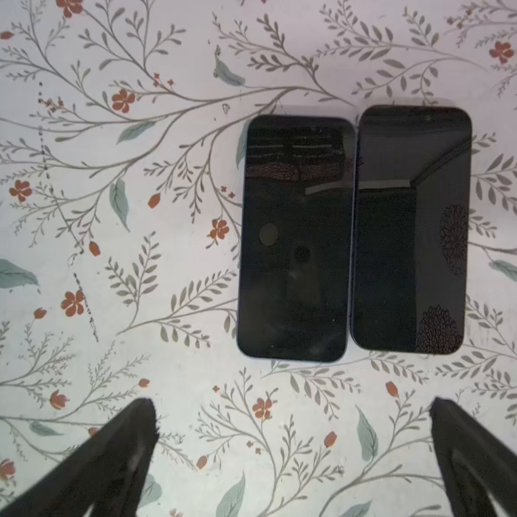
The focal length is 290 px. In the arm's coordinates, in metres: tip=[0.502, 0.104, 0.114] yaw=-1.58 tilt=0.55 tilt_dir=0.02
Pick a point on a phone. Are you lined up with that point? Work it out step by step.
Phone: pixel (293, 304)
Spot straight below the gripper: (298, 351)
Offset right in the image: about -0.003 m
Offset up in the image: about 0.028 m
Image right, in the arm's axes = (cos(yaw), sin(yaw)) = (cos(-1.58), sin(-1.58)) = (-0.009, -1.000)
Image up, in the arm's axes = (-sin(yaw), cos(yaw)) = (1.000, -0.009)
Move = offset right * image right + offset up * image up = -0.003 * (-0.009, -1.000) + 0.028 * (1.000, -0.009) = (0.028, 0.003) m
Goal = tip + move = (0.502, 0.104) + (0.028, 0.003) = (0.530, 0.107) m
Length of the move = sqrt(0.028^2 + 0.003^2) = 0.028 m
Lined up (within 0.02 m)? 0.028 >= 0.02, so no
